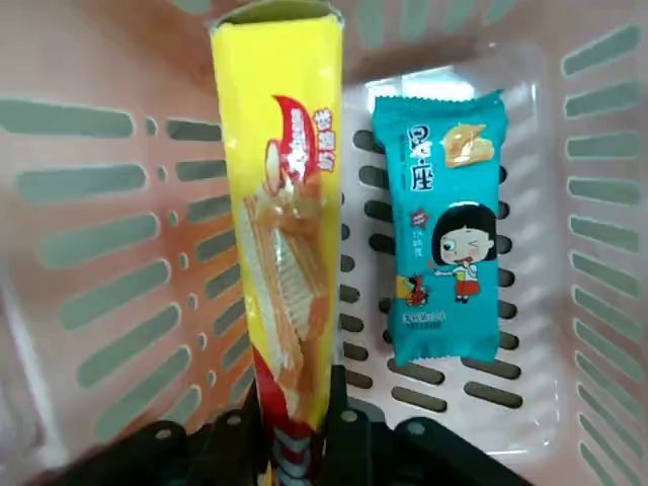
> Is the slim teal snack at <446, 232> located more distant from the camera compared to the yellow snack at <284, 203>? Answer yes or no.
yes
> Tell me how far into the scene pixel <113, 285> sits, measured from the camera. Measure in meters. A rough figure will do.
0.11 meters or so.
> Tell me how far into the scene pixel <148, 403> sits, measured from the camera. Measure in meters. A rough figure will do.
Close to 0.12 meters.
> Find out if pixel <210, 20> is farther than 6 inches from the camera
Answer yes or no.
no
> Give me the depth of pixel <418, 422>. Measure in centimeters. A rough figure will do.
I'd say 10 centimeters.
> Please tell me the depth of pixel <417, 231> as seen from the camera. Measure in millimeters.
Approximately 171 millimeters.
